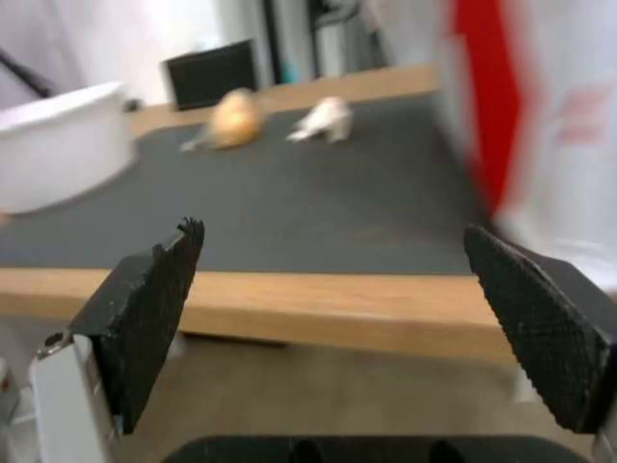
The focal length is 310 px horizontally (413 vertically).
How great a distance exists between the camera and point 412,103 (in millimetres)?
517

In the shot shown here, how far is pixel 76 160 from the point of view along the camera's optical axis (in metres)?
0.43

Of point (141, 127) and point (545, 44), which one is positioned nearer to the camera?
point (545, 44)

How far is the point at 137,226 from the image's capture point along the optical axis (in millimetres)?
365

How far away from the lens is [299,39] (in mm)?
1472

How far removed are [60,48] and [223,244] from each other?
1017mm

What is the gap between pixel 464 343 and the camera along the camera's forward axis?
0.689 ft

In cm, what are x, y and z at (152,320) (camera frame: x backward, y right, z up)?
(-8.9, -4.4, -2.0)

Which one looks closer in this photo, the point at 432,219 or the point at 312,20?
the point at 432,219

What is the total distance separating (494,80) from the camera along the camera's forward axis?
19.4 centimetres

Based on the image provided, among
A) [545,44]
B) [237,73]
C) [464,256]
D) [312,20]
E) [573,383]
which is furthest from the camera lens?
[312,20]

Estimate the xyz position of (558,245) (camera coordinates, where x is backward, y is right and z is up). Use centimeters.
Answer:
(-18.6, 14.9, -0.9)

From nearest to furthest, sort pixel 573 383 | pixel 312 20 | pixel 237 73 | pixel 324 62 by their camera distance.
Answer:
pixel 573 383
pixel 237 73
pixel 312 20
pixel 324 62

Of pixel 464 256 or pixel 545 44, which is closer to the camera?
pixel 545 44

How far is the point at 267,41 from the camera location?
96.6 centimetres

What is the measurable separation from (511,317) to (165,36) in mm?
1014

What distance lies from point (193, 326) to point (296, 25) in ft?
4.62

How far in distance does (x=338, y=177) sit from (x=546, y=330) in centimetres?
29.1

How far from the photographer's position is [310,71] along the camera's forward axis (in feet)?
5.27

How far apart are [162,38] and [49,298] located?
75.9 centimetres

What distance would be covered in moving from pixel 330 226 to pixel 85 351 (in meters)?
0.24

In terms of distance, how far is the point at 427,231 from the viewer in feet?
0.88

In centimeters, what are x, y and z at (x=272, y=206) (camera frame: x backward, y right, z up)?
(-34.3, -3.9, 1.7)
